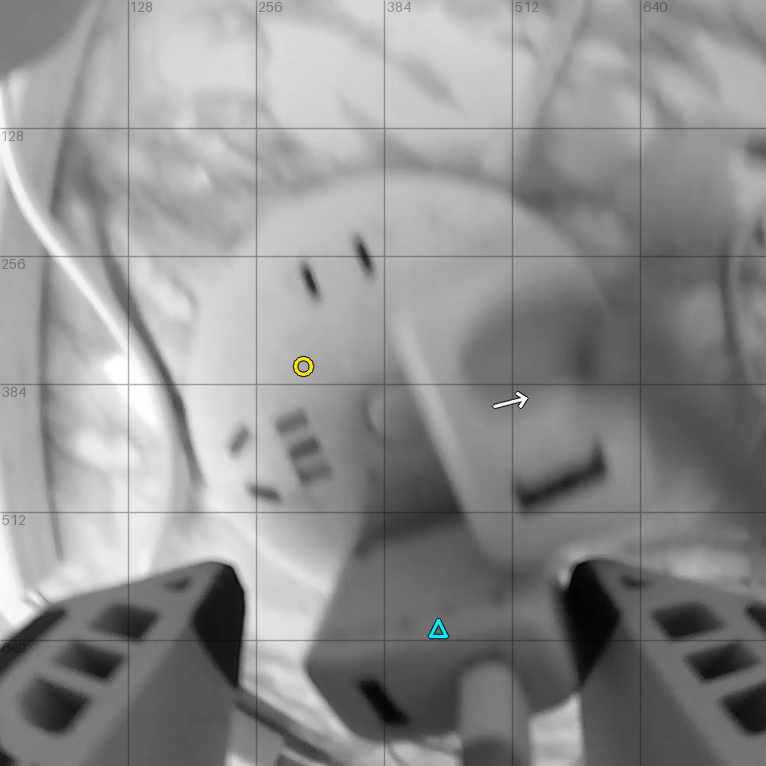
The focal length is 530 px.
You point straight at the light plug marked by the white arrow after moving 14 millimetres to the right and 44 millimetres up.
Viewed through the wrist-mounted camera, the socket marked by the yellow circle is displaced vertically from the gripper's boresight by 28 millimetres up.
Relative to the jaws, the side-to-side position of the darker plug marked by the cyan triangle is 2 millimetres to the right.
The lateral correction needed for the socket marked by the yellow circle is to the left.
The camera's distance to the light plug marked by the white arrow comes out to 73 millimetres.
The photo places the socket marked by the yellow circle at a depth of 112 millimetres.
